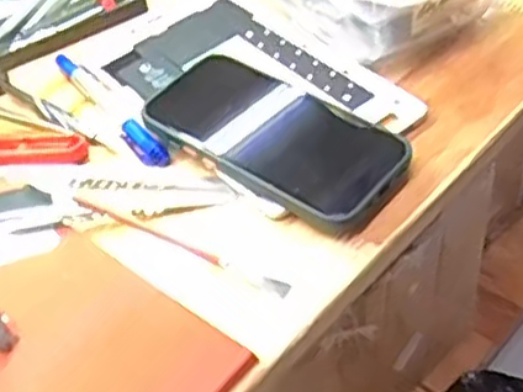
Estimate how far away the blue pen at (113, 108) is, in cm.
51.5
